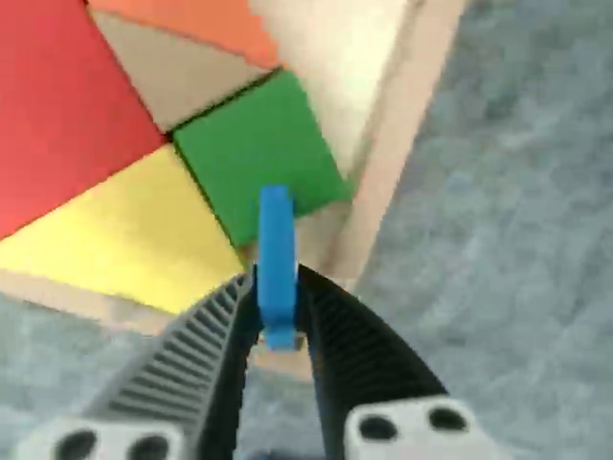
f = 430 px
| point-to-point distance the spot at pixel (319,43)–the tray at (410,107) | 29 mm |
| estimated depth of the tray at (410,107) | 112 mm |
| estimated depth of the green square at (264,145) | 114 mm |
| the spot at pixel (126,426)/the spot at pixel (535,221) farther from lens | The spot at pixel (535,221) |
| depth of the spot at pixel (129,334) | 146 mm |
